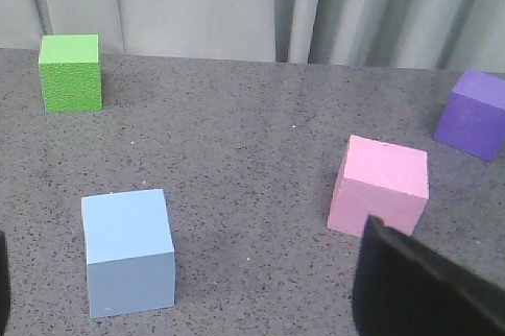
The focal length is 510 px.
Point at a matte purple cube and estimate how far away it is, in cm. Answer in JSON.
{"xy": [476, 124], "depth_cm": 50.5}
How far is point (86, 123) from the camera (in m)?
0.540
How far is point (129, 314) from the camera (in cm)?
36.5
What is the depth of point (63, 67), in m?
0.521
